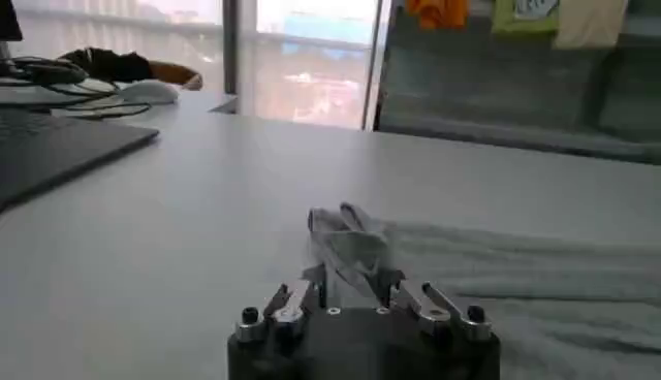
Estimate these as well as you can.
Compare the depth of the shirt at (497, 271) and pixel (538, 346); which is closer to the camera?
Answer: pixel (538, 346)
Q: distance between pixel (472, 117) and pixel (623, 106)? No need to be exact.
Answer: approximately 68 centimeters
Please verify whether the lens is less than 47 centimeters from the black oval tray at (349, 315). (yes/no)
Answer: I can't tell, because I don't see any black oval tray.
